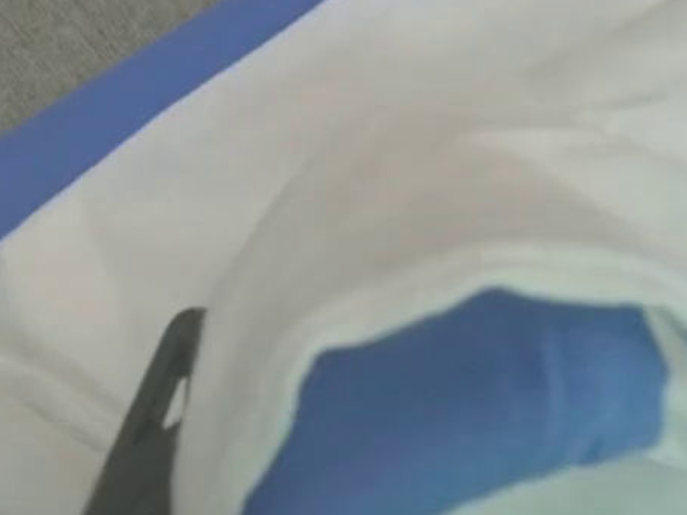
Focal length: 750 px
1. What depth would a depth sensor at the camera report for the spot at (369,86) in cm? Reply in plain English.
In this image, the depth of the spot at (369,86) is roughly 15.7 centimetres.
2. Tell me how far into the scene the spot at (363,26) sits, measured from the camera. Give it in cm. Reply in plain English.
In this image, the depth of the spot at (363,26) is roughly 15.7 centimetres.
3. The spot at (19,233) is how far from the spot at (107,287) in cm? Reply in plain English.
From the spot at (107,287) to the spot at (19,233) it is 2.4 centimetres.
4. What's the depth to the spot at (107,287) in cm? Reply in plain English.
Looking through the camera, the spot at (107,287) is about 15.1 centimetres away.
5. Let me know the depth of the spot at (430,12). Give it in cm. Reply in plain English.
The distance between the lens and the spot at (430,12) is 15.8 centimetres.
6. Say how far the spot at (130,8) is from the spot at (369,86). Give it in cm. Reply in plain English.
As the crow flies, the spot at (130,8) to the spot at (369,86) is 5.4 centimetres.
7. Where along the depth axis is the spot at (19,233), counting from the camera in cm? Reply in plain English.
The spot at (19,233) is at a depth of 15.4 centimetres.
8. What's the distance from my viewpoint to the spot at (146,118) in cm? Reply in plain English.
From where the picture was taken, the spot at (146,118) is about 15.5 centimetres away.
